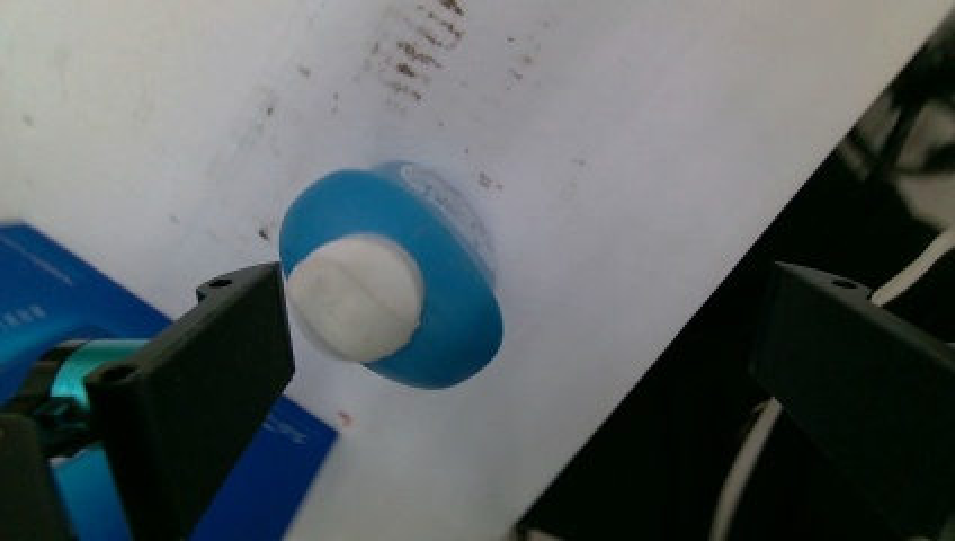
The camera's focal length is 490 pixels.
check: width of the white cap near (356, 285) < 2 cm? nope
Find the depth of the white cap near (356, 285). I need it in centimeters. 11.6 cm or so.
